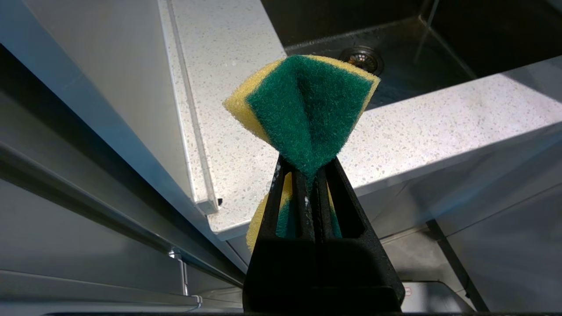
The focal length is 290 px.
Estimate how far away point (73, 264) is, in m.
0.17
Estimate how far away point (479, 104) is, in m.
0.39
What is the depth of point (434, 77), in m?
0.72
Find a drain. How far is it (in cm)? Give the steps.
Pixel: (360, 55)
Edge pixels: (345, 49), (383, 65)
Span in pixels = sqrt((383 - 345)^2 + (65 - 49)^2) = 41 px
True span: about 11.0 cm
Distance from the camera = focal length * true span / span in pixels = 290 * 11.0 / 41 = 77.8 cm
